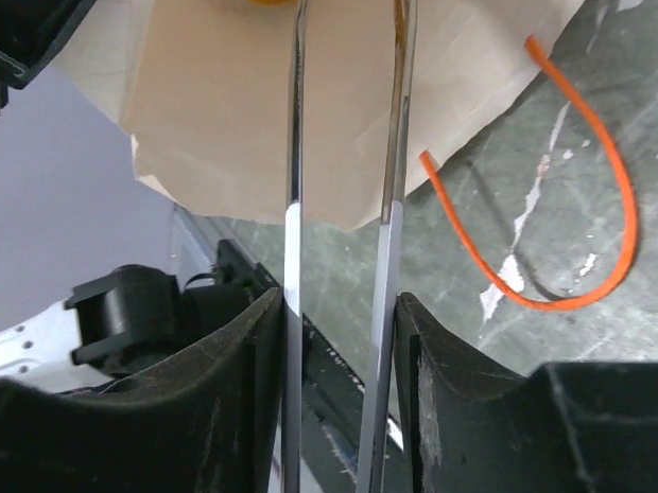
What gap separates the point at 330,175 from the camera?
0.262 metres

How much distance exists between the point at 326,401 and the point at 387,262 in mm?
248

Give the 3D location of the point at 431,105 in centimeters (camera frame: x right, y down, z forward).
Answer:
(5.3, -7.2, 23.2)

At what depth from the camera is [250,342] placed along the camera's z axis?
10.0 centimetres

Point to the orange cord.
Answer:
(629, 201)

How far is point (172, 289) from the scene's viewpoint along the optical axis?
1.331 ft

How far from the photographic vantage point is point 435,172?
240 mm

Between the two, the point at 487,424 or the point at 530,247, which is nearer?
the point at 487,424

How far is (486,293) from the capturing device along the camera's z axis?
0.758ft

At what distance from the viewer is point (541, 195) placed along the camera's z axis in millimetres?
201

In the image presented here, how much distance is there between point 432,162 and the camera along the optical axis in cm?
23.8

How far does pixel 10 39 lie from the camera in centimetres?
16.4

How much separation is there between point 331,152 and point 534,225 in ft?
0.388

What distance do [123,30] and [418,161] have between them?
148mm

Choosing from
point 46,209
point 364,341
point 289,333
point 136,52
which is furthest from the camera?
point 46,209

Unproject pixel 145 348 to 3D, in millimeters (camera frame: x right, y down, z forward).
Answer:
(-142, 79, 369)

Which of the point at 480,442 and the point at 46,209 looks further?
the point at 46,209

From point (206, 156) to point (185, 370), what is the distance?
0.172 metres
